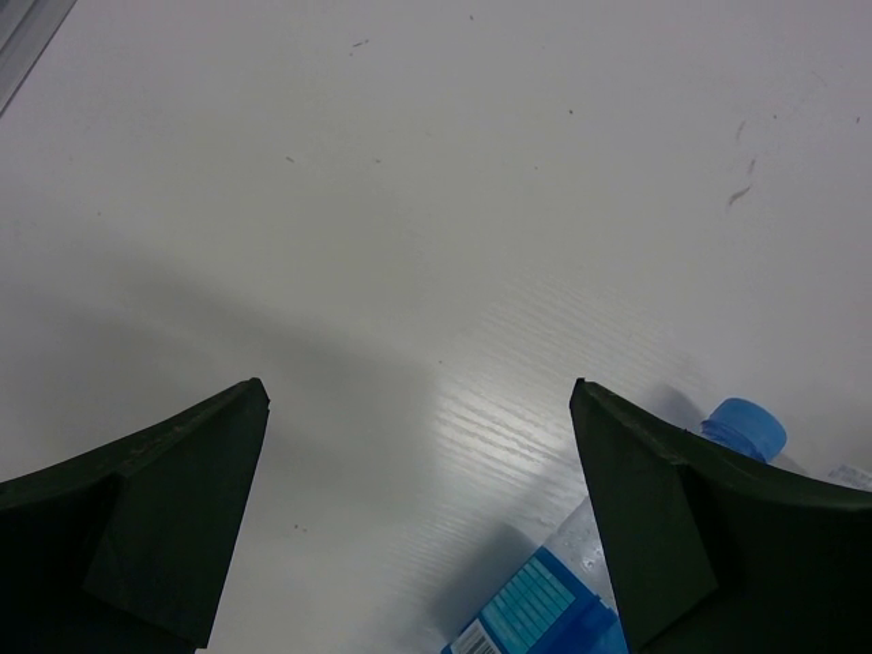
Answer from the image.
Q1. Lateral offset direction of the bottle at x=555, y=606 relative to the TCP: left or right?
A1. I'm going with right.

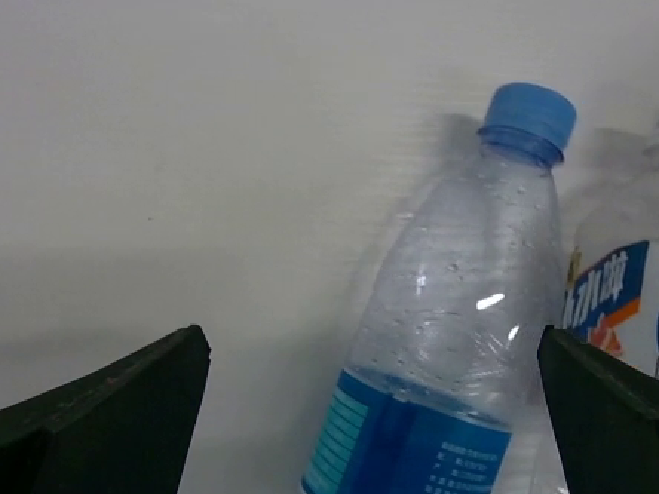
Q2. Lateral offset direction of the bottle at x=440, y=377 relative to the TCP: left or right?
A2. I'm going with right.

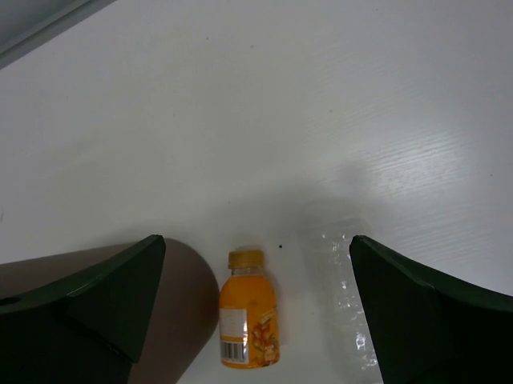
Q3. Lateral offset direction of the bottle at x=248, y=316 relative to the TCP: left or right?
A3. I'm going with left.

